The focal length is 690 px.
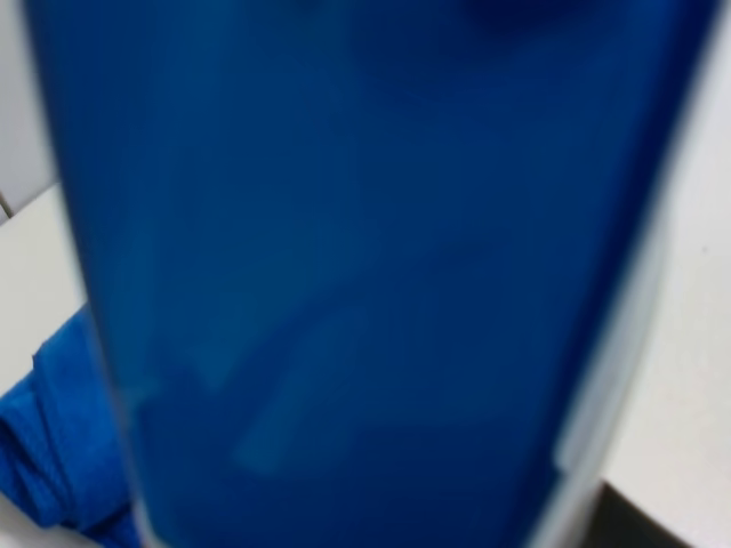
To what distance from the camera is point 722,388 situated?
253 millimetres

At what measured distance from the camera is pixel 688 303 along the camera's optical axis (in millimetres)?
285

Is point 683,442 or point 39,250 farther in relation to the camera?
point 39,250

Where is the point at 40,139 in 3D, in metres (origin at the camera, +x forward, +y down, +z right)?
(0.377, -0.069, -0.174)

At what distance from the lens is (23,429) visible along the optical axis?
0.222m

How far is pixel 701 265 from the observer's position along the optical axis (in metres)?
0.300

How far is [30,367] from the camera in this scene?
0.292 metres

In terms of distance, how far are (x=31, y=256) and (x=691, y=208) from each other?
321 mm

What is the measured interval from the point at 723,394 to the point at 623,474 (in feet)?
0.175

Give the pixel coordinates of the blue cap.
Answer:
(367, 274)

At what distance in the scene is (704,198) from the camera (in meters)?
0.333

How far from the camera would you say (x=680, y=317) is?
0.279m

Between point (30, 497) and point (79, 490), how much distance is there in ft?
0.051

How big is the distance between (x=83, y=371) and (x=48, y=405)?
1.6 cm

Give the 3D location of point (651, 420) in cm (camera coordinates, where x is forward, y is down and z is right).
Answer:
(24.4, 5.3, 10.0)

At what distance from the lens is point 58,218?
0.373 metres

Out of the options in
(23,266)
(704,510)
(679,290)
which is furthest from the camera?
(23,266)

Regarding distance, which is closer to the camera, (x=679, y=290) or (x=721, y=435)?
(x=721, y=435)
